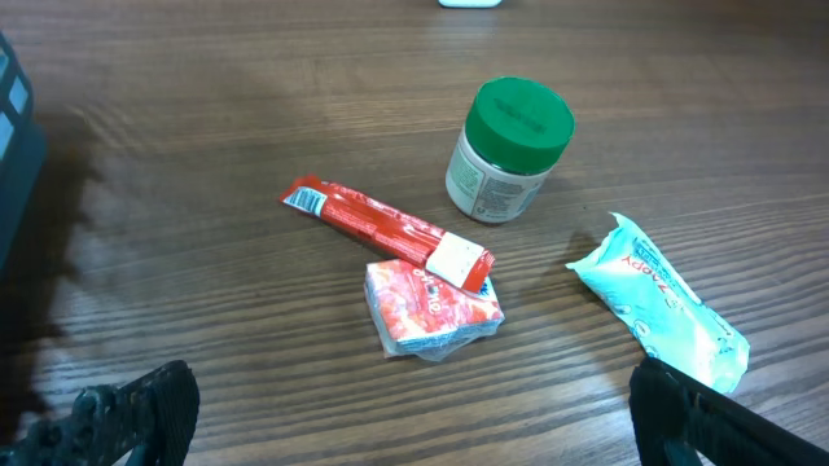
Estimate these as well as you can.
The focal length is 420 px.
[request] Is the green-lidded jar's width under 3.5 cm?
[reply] no
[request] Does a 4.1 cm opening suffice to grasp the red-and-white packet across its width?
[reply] yes
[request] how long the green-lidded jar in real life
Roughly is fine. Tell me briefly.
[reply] close to 10 cm
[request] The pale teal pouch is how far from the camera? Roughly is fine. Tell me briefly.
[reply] Around 27 cm.
